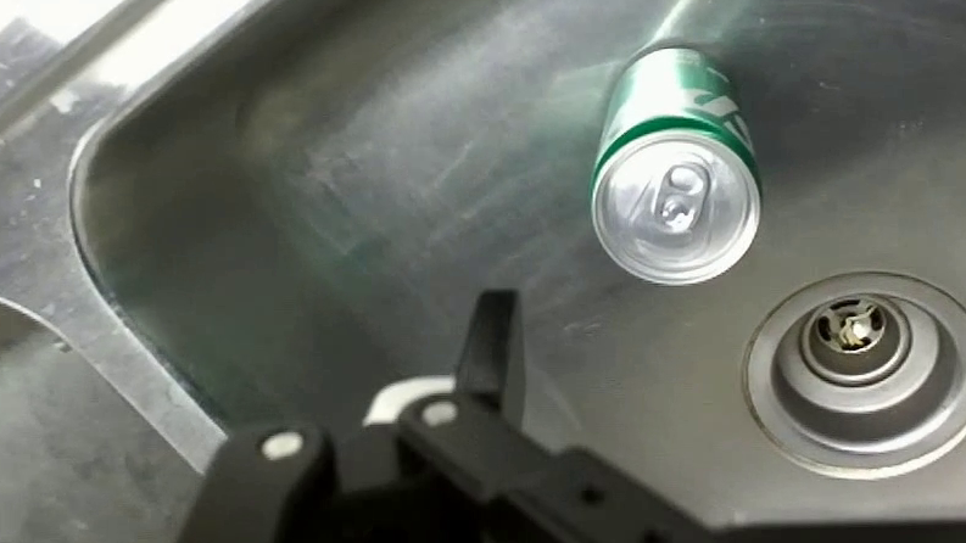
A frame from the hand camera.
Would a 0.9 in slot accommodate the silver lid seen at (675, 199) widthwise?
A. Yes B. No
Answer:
B.
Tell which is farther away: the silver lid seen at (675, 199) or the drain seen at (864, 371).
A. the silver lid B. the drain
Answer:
B.
